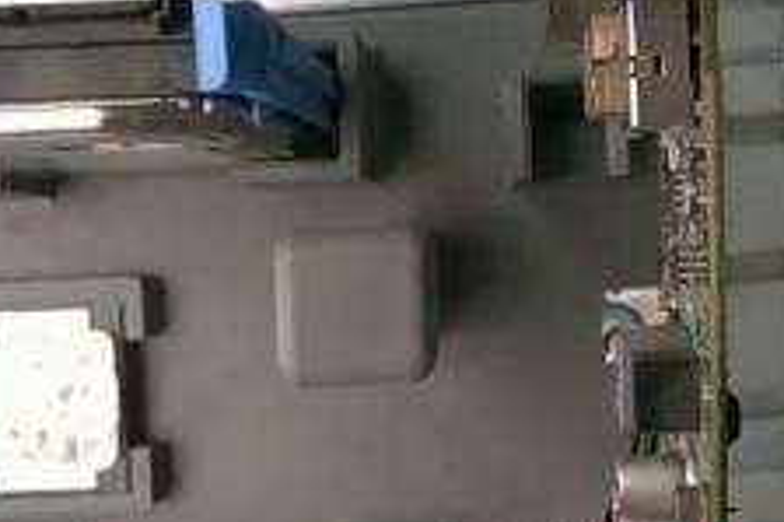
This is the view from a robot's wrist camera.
To grasp the grey block @ <351, 289>, what opening width is needed (millimetres)? -> approximately 29 mm
